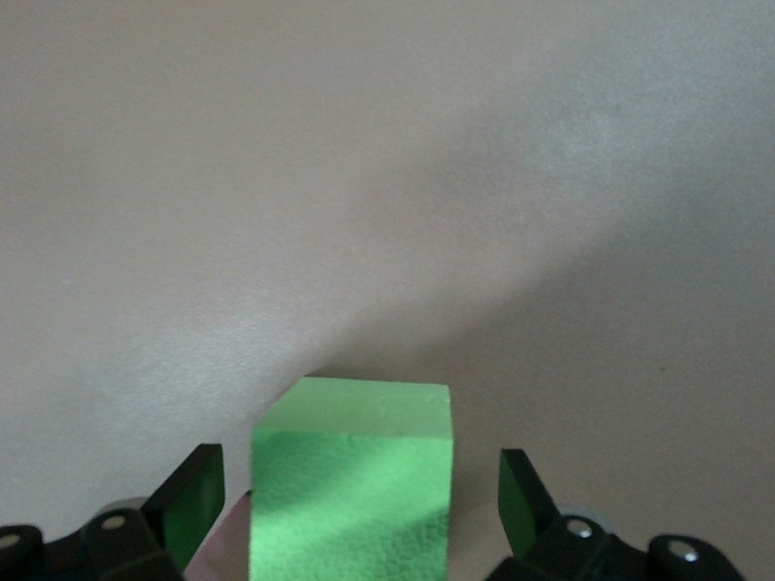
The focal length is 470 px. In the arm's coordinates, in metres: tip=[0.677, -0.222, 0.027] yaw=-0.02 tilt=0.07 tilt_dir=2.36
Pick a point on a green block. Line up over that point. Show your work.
Green block: pixel (352, 478)
Where the gripper would land: (361, 472)
Gap right in the picture ≈ 0.001 m
Gap up in the picture ≈ 0.010 m
Picture right, in the arm's axes = (cos(yaw), sin(yaw)) = (cos(-0.02), sin(-0.02)) = (1.000, -0.020)
Picture up, in the arm's axes = (-sin(yaw), cos(yaw)) = (0.020, 1.000)
Move = gap right × picture right + gap up × picture up = 0.001 × (1.000, -0.020) + 0.010 × (0.020, 1.000) = (0.001, 0.010) m
Target = tip + move = (0.677, -0.222) + (0.001, 0.010) = (0.678, -0.212) m
Distance to move = √(0.001² + 0.010²) = 0.010 m
Lined up before moving (within 0.02 m)? 0.010 < 0.02, so yes
